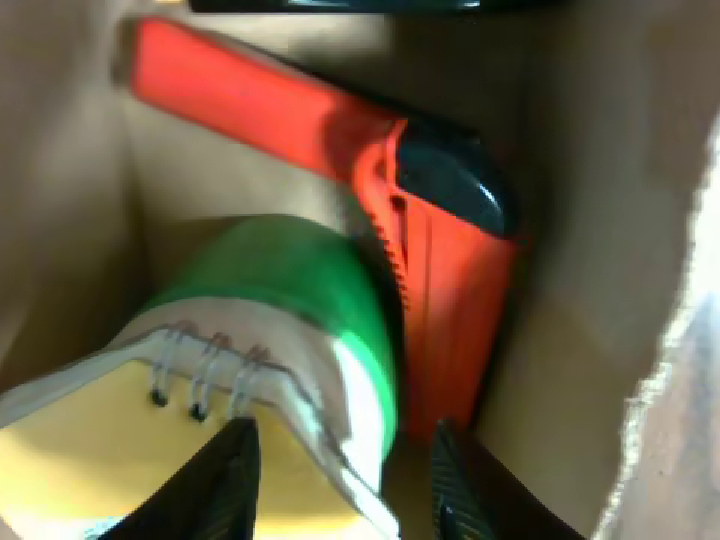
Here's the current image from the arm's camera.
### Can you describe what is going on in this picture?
The view looks down into an open box holding a bent red object with a black section, a rounded green and white item, and a spiral-bound pad with a yellow page. Part of a dark object shows at the top edge. Two black gripper fingers reach in from the bottom.

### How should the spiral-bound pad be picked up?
Grip it gently, without bending the wire rings.

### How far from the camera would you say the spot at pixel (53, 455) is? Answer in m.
Approx. 0.105 m.

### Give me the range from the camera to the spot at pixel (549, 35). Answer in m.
Approx. 0.138 m.

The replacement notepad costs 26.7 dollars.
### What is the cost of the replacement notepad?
26.7 dollars

